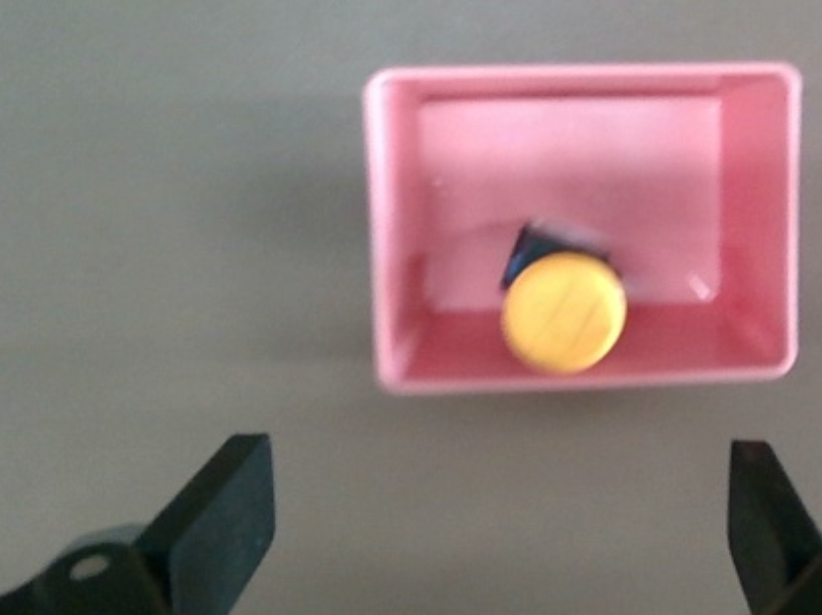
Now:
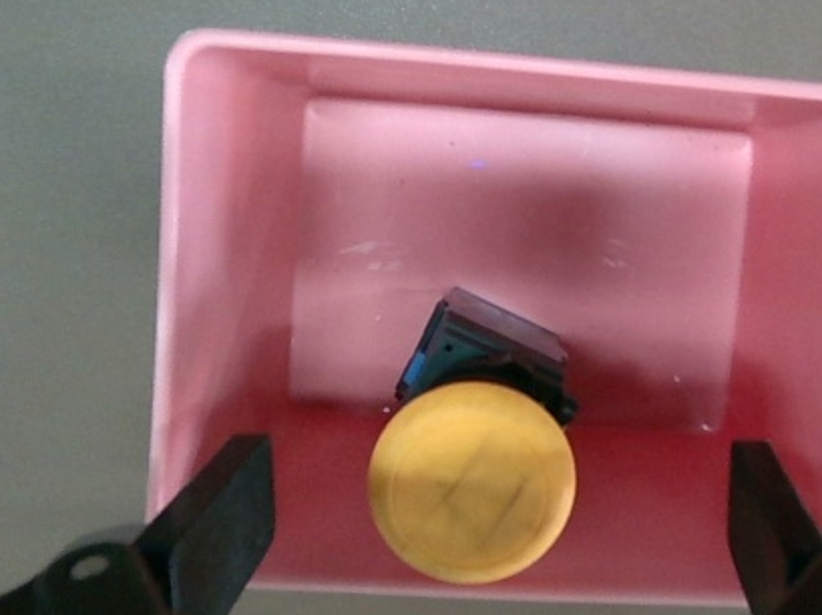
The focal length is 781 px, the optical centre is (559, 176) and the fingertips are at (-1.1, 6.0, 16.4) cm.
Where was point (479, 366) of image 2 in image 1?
[558, 248]
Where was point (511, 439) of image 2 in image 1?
[585, 281]
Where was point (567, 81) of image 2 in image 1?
[594, 78]
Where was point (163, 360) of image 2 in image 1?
[381, 268]
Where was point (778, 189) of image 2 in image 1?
[737, 131]
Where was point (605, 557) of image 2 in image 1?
[647, 360]
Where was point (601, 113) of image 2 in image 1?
[617, 93]
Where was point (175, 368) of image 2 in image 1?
[384, 276]
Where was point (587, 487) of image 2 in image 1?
[632, 328]
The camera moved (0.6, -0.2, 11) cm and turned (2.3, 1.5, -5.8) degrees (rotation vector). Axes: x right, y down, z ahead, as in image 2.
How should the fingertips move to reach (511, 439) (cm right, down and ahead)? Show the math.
Match in image 1: (585, 281)
Lens distortion: small
Without the rotation = (585, 281) rotated by (-2.3, -1.5, 5.8) degrees = (552, 314)
Disparity in y = 314 - 439 = -125 px
Pixels from centre = 314 - 176 = 138 px
Depth = (focal length * move down - pixels from centre * move ahead) / disparity = (781 * (-0.2) - 138 * 11) / (-125) = (-156.2 - 1518) / (-125) = -1674.2 / (-125) = 13.4 cm
Right of the camera = (x - centre x) * depth / focal length = (511 - 559) * 13.4 / 781 = -0.8 cm
Down from the camera = (y - centre y) * depth / focal length = (439 - 176) * 13.4 / 781 = 4.5 cm
From the fingertips = (right, down, depth) - fingertips = (-0.8, 4.5, 13.4) - (-1.1, 6.0, 16.4) = (0.3, -1.5, -3.0) cm
Is that point where the fingertips would close? maybe
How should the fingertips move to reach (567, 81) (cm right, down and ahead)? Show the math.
Match in image 1: (594, 78)
Lens distortion: small
Without the rotation = (594, 78) rotated by (-2.3, -1.5, 5.8) degrees = (582, 113)
Disparity in y = 113 - 81 = 32 px
Pixels from centre = 113 - 176 = -63 px
Depth = (focal length * move down - pixels from centre * move ahead) / disparity = (781 * (-0.2) - (-63) * 11) / 32 = (-156.2 - (-693)) / 32 = 536.8 / 32 = 16.8 cm
Right of the camera = (x - centre x) * depth / focal length = (567 - 559) * 16.8 / 781 = 0.2 cm
Down from the camera = (y - centre y) * depth / focal length = (81 - 176) * 16.8 / 781 = -2.0 cm
From the fingertips = (right, down, depth) - fingertips = (0.2, -2.0, 16.8) - (-1.1, 6.0, 16.4) = (1.3, -8.0, 0.4) cm
Is that point where the fingertips would close? no
